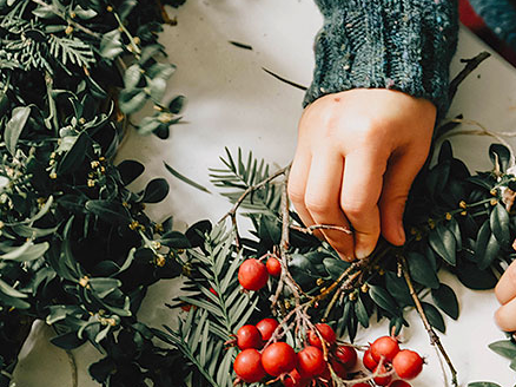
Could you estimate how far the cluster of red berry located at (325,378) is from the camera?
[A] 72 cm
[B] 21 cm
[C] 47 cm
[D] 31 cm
C
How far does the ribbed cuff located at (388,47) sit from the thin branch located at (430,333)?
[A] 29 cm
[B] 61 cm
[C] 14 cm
C
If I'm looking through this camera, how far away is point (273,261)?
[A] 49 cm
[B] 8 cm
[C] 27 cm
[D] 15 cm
A
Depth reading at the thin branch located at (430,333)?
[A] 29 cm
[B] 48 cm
B
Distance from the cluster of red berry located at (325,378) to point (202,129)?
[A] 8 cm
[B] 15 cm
B
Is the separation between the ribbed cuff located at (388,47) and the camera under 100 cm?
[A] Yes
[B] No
A
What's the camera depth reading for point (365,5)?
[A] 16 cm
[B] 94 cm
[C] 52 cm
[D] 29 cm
C
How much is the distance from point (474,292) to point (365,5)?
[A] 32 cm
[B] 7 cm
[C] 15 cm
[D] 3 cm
C
